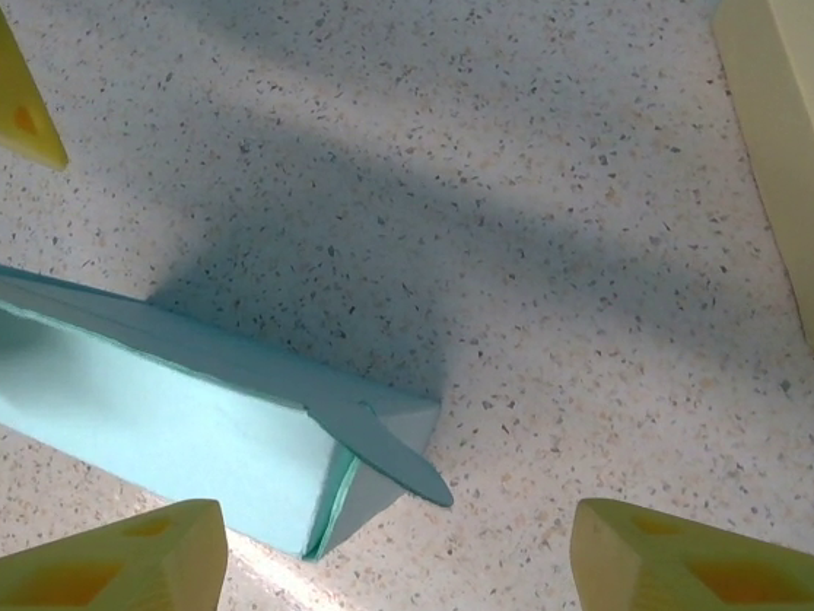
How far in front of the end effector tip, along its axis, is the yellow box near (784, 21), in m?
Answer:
0.148 m
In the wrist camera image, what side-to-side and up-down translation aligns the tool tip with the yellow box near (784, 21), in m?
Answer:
right: 0.132 m; up: 0.077 m
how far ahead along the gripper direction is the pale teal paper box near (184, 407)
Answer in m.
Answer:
0.056 m
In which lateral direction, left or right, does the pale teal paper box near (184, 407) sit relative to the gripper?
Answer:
left
